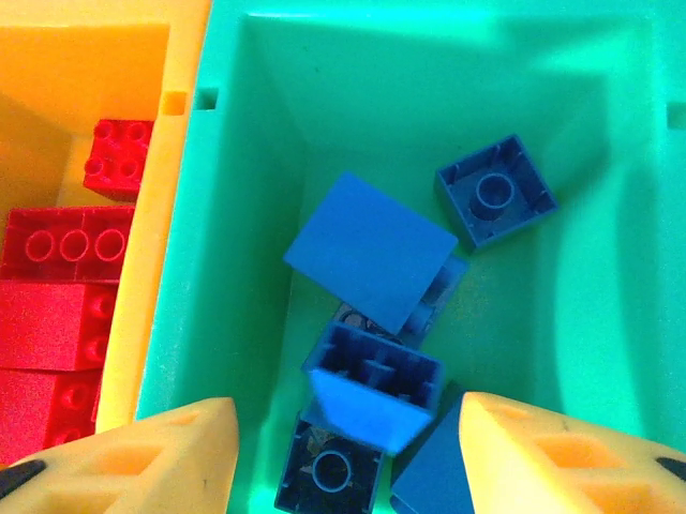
Input: If this photo were printed and then turned round through a half circle, which side would the adjoining yellow bin at (84, 61) be on, left or right?
Output: Right.
Input: Which side edge, right or left, could the green bin at (563, 320) reach only after the longer sideways trip?
Output: Left.
Input: To grab the small blue brick at (494, 193), should the gripper move toward the right or left side of the image?
Output: Right.
